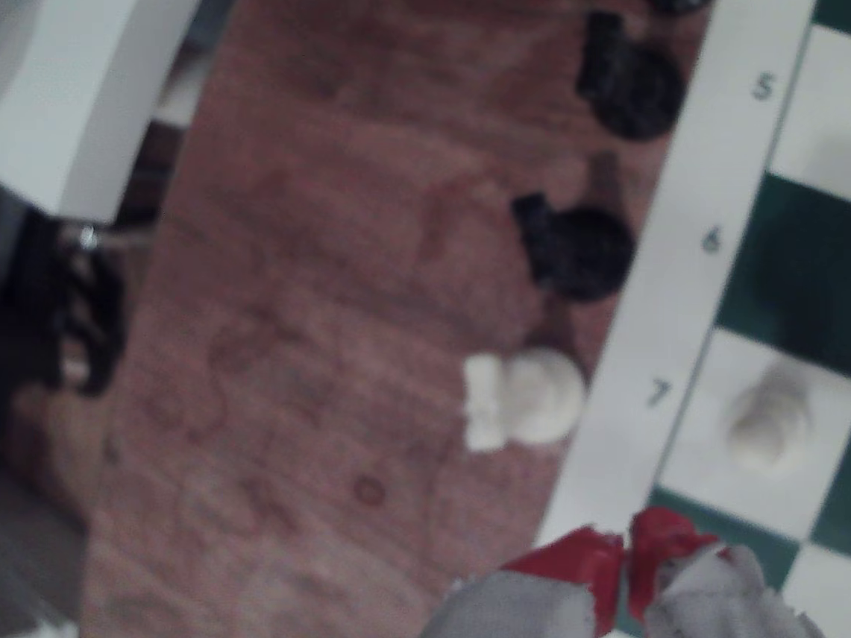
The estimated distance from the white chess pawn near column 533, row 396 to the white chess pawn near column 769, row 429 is 5 centimetres.
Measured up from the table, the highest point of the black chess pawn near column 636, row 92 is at 4 centimetres.
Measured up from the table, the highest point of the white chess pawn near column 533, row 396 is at 4 centimetres.
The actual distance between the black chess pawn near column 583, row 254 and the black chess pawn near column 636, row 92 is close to 4 centimetres.
